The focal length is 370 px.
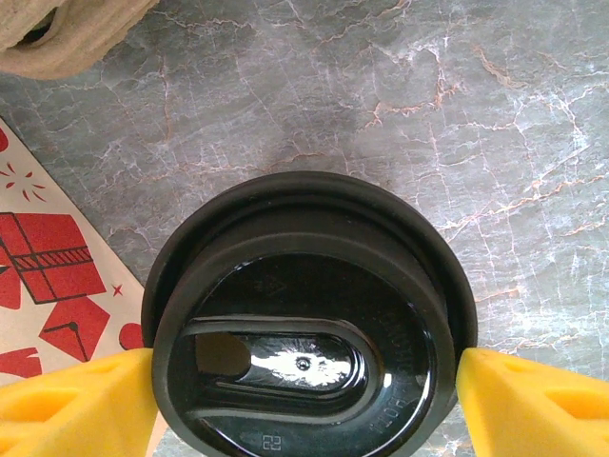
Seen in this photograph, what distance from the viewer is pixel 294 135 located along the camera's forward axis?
0.627ft

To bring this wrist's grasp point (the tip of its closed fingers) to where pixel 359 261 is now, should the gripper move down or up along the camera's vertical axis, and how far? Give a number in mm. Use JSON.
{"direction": "up", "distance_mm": 27}

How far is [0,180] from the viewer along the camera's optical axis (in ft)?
0.577

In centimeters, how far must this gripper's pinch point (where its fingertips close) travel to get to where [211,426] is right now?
3.1

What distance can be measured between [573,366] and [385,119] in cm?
18.4

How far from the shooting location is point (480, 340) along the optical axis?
0.218 metres

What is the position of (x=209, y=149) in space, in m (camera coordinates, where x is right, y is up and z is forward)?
(-0.052, 0.040, 0.195)

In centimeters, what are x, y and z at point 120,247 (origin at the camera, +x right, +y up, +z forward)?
(-10.8, -1.2, 21.3)

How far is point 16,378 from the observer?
13.1 cm

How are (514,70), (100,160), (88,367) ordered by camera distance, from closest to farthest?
(88,367) < (514,70) < (100,160)

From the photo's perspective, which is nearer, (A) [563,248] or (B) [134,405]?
(B) [134,405]

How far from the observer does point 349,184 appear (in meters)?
0.091

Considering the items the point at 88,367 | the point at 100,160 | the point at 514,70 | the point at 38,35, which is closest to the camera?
the point at 88,367

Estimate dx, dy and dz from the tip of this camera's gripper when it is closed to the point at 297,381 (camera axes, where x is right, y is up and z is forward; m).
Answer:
(-0.003, -0.004, 0.000)

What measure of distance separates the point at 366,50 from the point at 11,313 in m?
0.189

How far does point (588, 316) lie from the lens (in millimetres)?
210

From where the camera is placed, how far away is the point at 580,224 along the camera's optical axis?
0.196m

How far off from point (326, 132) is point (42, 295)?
150 mm

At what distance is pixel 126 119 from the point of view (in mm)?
193

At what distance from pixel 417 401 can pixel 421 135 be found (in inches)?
5.29

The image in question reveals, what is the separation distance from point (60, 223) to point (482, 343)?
24.4cm

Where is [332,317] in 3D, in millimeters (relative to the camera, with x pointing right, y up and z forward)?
(6, -21, 86)

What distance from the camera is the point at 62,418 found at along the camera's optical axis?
6.0cm

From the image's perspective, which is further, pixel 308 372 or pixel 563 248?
pixel 563 248

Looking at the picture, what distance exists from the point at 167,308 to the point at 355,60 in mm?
148

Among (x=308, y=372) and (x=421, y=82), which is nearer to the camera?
(x=308, y=372)

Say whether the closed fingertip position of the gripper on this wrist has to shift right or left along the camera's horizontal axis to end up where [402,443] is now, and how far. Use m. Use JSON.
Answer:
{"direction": "right", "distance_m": 0.024}
